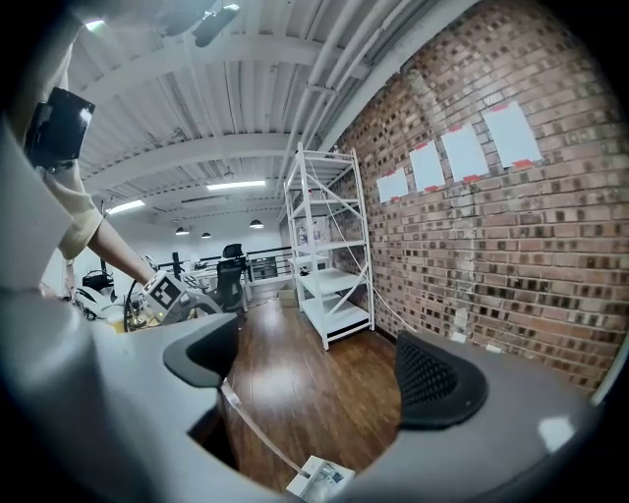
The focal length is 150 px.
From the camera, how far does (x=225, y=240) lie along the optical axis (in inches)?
197.18

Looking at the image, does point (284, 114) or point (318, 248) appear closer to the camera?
point (318, 248)

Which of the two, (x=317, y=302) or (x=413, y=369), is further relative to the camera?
(x=317, y=302)

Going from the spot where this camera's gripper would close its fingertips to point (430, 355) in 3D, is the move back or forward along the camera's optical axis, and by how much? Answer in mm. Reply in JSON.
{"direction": "back", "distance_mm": 48}

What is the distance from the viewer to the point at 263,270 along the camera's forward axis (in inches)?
193.77

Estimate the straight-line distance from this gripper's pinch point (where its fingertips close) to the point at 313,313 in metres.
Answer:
1.81

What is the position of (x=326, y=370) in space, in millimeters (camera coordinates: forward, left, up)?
(1039, -101, -1054)

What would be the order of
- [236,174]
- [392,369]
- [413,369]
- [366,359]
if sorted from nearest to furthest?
[413,369]
[392,369]
[366,359]
[236,174]

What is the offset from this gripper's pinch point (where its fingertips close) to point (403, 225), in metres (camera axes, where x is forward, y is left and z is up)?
(0.935, -0.688, 0.213)

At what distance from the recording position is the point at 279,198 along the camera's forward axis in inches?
202.06

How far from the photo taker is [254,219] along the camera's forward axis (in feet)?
17.32

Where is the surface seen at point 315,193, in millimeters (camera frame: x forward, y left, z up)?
(2151, -17, 796)

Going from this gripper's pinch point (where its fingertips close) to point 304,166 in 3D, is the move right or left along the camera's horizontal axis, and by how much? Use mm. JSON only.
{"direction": "left", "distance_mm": 86}

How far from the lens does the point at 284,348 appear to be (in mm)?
1386

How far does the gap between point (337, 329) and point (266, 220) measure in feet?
16.02

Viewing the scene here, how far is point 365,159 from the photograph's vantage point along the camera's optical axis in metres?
1.31

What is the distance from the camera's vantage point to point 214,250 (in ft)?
16.08

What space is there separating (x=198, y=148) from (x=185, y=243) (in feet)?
14.19

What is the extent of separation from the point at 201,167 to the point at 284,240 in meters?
3.35

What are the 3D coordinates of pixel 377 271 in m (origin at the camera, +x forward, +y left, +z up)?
(1.391, -0.621, -0.251)

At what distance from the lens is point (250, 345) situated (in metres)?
1.45

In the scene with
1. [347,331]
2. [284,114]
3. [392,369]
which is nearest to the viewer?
[392,369]

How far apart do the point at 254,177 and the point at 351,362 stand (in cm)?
432.6

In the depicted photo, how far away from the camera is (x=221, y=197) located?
4090mm

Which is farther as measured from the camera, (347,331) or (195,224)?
(195,224)

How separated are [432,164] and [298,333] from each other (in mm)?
2048

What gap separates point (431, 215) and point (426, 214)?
4.5 centimetres
